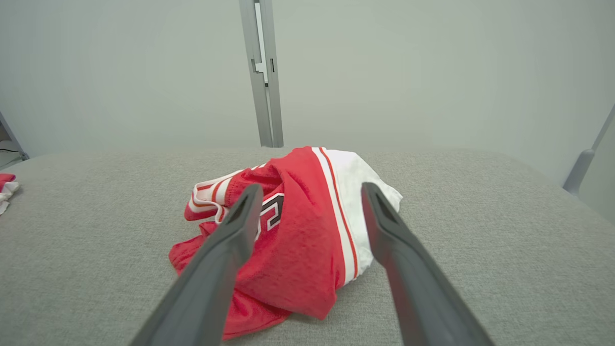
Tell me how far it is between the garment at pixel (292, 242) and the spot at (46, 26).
Estimated: 1.042 m.
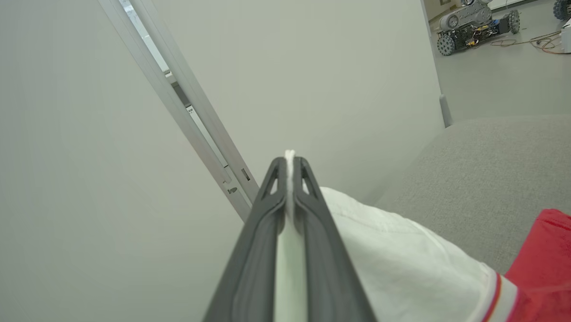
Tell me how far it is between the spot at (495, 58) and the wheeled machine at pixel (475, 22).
Estimated: 0.558 m.
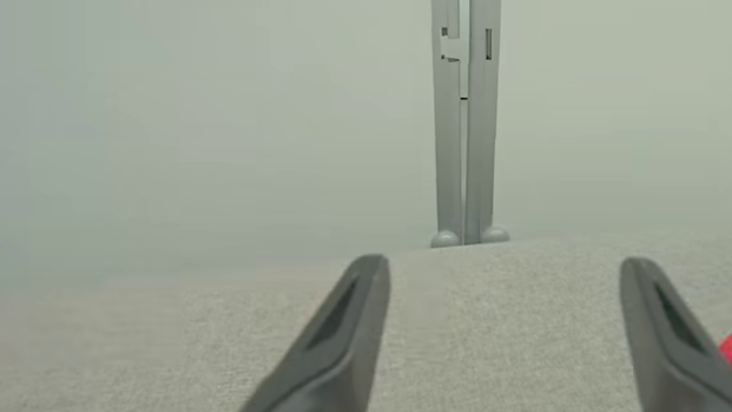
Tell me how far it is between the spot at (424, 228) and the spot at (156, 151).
Estimated: 0.337 m.
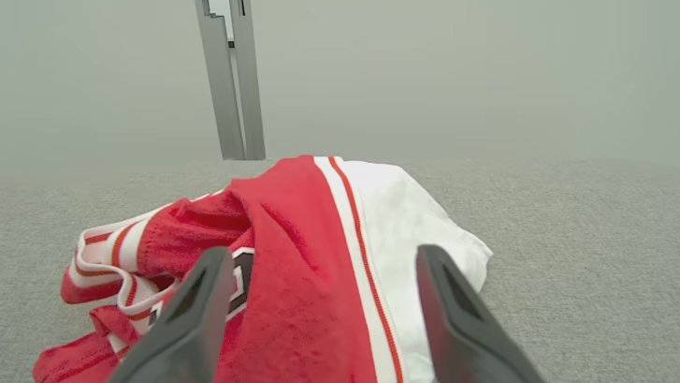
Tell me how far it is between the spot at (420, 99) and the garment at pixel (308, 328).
Estimated: 0.627 m.
